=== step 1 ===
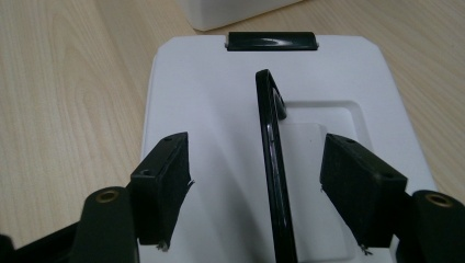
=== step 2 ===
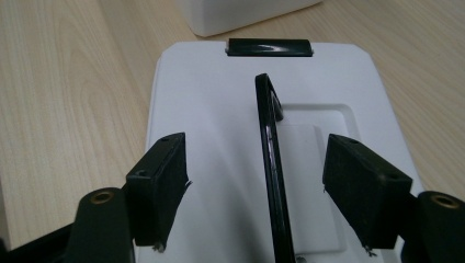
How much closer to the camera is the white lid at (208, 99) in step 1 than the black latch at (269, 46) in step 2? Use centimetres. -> 2.8 centimeters
